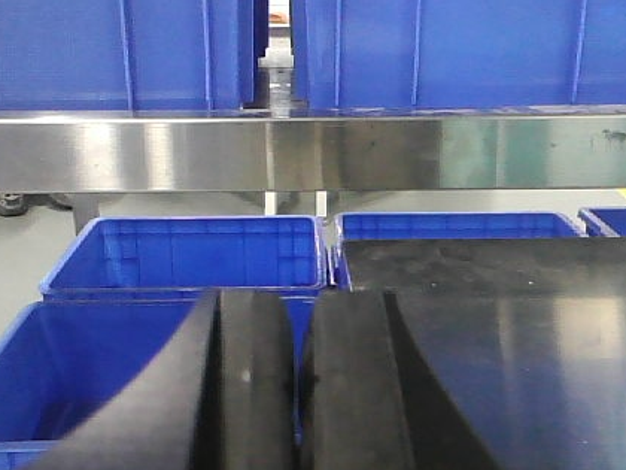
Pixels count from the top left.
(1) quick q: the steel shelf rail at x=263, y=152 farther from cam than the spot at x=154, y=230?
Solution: No
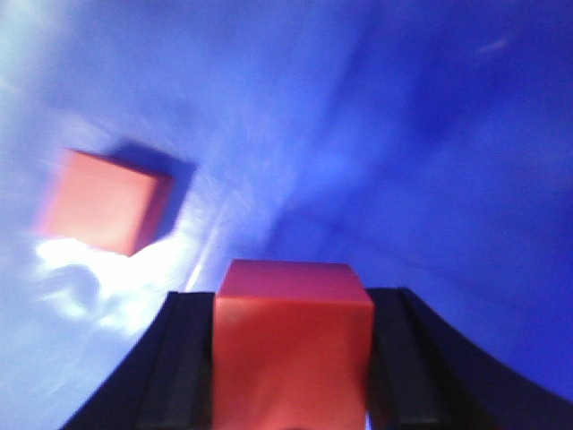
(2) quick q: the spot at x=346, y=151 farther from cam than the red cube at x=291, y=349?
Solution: Yes
